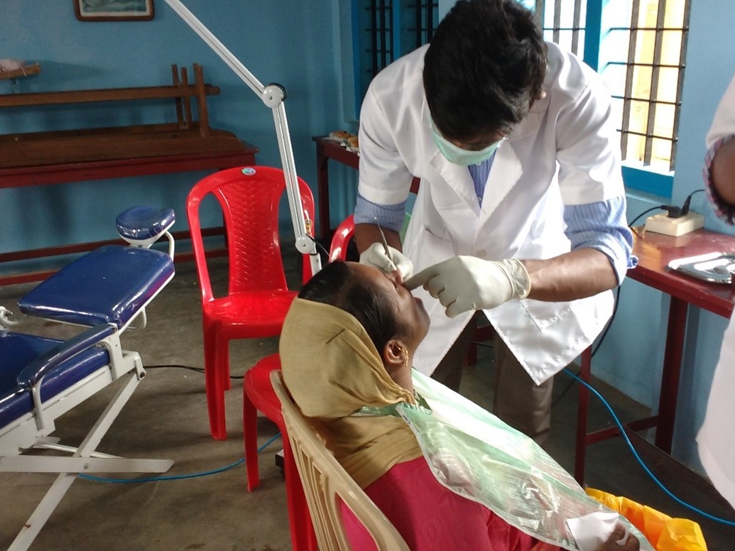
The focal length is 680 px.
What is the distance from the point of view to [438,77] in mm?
1038

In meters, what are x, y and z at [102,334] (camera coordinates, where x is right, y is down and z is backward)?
(-0.68, 0.15, -1.75)

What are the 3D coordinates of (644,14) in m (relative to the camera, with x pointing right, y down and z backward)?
(0.99, -0.94, -2.46)

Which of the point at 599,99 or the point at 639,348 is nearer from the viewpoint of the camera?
the point at 599,99

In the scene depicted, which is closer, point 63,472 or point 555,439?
point 63,472

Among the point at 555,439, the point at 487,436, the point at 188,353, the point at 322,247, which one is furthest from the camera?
the point at 188,353

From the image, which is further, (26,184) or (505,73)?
(26,184)

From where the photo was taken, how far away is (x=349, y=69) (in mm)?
4484

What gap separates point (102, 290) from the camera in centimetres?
196

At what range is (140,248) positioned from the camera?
7.23 ft

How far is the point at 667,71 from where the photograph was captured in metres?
2.43

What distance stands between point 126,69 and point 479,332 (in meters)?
2.82

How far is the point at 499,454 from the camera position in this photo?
1.10 metres

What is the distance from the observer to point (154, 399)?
8.86 ft

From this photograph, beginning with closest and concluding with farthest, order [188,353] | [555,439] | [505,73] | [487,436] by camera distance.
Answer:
[505,73]
[487,436]
[555,439]
[188,353]

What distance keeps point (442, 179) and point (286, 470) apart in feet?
2.25

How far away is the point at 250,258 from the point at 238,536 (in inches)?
41.6

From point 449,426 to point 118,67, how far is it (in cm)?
380

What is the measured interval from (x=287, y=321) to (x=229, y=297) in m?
1.51

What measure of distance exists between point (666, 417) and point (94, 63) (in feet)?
12.0

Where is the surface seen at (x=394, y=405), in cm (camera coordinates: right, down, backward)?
(4, 20, -104)

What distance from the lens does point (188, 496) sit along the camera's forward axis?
2098 millimetres

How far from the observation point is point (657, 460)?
1978 mm
